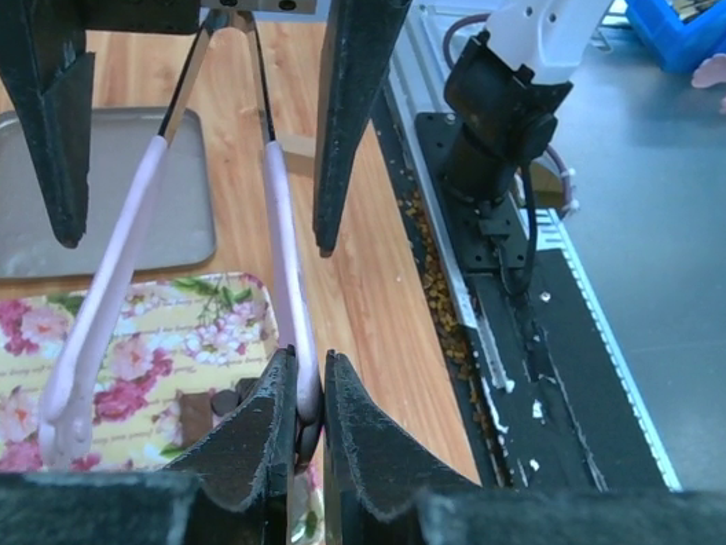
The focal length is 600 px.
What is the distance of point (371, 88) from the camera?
0.539 feet

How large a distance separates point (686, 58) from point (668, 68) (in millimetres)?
21

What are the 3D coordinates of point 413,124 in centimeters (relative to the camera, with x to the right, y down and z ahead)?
(5.0, -15.2, 62.5)

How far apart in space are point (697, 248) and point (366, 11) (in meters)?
0.556

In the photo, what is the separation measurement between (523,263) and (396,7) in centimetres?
40.5

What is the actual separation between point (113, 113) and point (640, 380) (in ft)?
1.701

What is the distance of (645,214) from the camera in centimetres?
61.7

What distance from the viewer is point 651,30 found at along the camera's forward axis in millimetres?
777

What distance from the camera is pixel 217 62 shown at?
622mm

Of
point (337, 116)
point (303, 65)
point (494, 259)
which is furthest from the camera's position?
point (303, 65)

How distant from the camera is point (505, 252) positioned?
1.758 feet

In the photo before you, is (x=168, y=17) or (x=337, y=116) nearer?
(x=337, y=116)

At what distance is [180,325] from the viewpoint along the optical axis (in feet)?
1.422

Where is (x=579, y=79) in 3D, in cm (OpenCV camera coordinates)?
(25.5, -22.9, 73.3)

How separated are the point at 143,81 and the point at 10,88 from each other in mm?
474

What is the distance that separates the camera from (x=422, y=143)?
603 mm

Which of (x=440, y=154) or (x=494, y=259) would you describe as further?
(x=440, y=154)

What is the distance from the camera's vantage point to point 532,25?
17.13 inches

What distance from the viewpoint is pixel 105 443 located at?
369mm

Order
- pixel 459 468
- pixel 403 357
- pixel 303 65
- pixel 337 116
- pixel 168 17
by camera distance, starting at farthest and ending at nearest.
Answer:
1. pixel 303 65
2. pixel 403 357
3. pixel 459 468
4. pixel 168 17
5. pixel 337 116

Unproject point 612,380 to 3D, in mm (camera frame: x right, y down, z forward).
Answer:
(199, 87, 489)

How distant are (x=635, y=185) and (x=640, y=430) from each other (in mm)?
281
